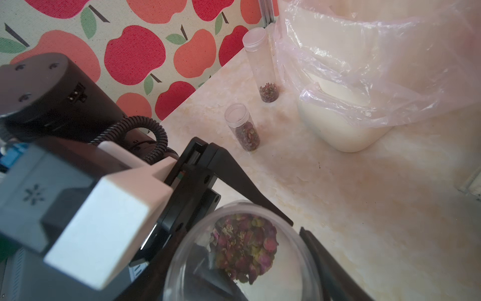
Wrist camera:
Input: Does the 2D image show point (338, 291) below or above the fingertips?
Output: Below.
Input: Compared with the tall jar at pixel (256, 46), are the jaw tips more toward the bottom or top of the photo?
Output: Bottom.
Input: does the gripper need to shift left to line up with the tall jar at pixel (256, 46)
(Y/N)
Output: N.
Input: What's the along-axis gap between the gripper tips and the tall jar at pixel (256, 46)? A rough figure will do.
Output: 357 millimetres.
